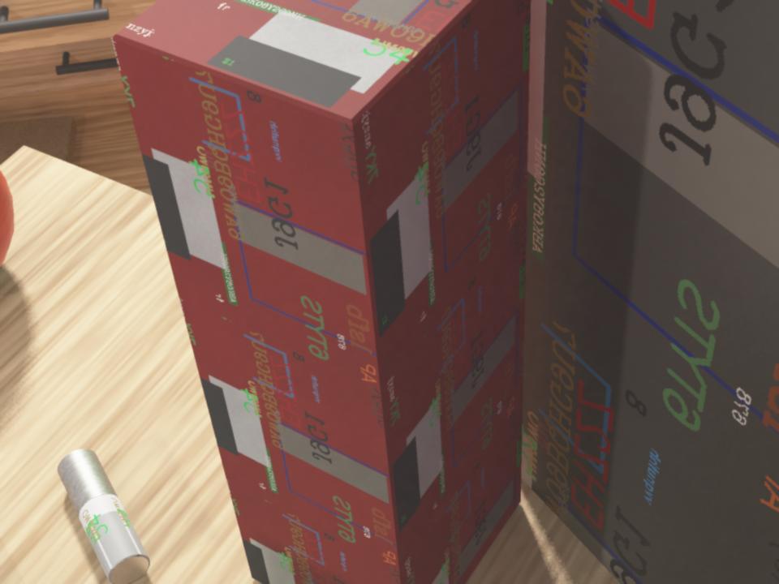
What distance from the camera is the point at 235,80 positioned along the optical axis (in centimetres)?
25.2

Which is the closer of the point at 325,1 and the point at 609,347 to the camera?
the point at 325,1

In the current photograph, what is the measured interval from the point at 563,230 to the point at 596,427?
6.7 centimetres

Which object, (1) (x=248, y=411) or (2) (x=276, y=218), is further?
(1) (x=248, y=411)

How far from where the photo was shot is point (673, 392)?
326mm

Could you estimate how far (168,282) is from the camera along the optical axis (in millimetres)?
513

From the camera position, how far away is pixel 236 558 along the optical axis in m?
0.422

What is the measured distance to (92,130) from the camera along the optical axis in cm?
162.2

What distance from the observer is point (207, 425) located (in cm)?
46.2

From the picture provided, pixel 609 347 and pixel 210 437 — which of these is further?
pixel 210 437

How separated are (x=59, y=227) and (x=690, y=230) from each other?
12.85 inches

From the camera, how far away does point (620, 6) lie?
0.272m

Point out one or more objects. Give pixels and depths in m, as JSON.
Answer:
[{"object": "battery", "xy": [103, 517], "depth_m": 0.419}]

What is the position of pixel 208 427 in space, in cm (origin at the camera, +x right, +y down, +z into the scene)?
(-6.5, 4.9, 46.1)

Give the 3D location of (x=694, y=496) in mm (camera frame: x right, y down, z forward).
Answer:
(81, 54, 340)

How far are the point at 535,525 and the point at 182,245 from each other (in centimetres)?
17.8

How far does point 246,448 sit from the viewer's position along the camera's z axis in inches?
14.00

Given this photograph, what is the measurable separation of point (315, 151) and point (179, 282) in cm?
7.8
